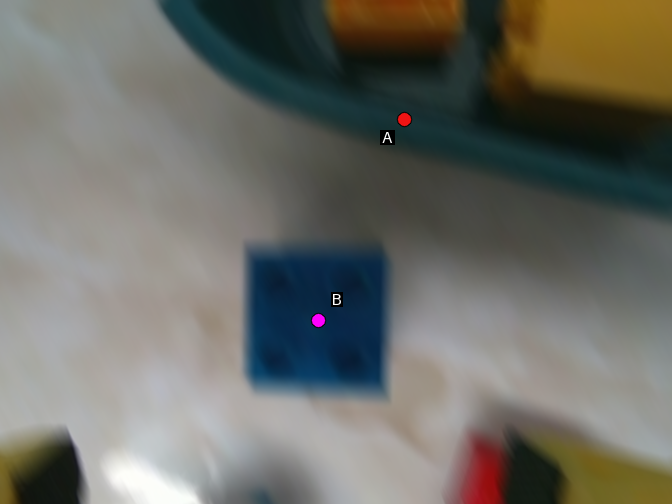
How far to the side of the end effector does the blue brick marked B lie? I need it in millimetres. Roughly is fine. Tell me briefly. 6 mm to the right or so.
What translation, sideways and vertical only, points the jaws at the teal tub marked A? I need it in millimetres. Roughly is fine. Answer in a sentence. Shift 18 mm to the right and 52 mm up.
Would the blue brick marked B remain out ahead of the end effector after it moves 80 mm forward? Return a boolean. false
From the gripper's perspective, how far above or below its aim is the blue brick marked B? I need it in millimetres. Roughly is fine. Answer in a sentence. Nudge it 5 mm up.
